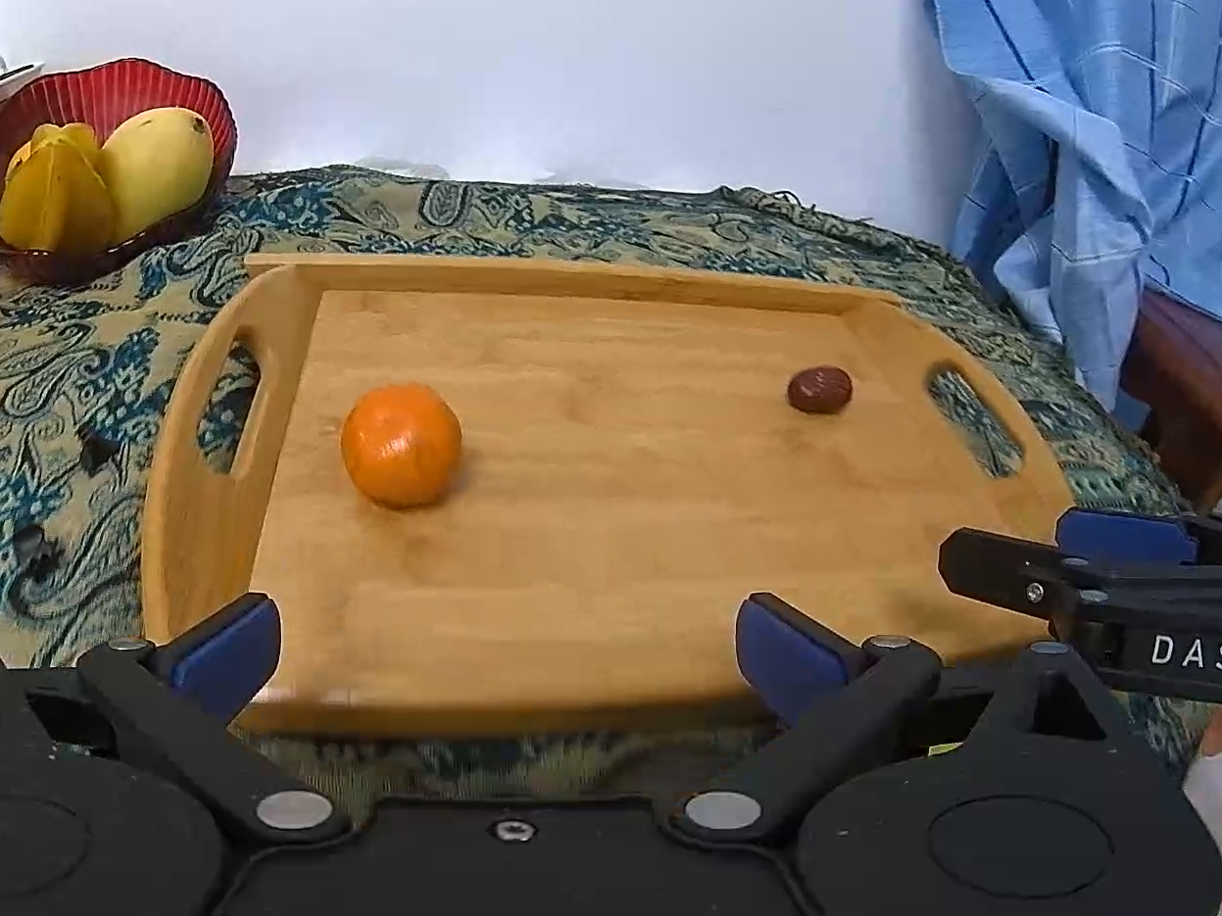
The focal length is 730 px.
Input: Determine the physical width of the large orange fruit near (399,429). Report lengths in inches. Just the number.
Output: 1.6
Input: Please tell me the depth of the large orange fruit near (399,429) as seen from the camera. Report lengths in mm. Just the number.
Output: 239
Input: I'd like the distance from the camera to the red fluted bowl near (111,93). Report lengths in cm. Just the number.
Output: 48.2
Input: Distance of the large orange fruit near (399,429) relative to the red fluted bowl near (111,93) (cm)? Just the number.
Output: 45.9
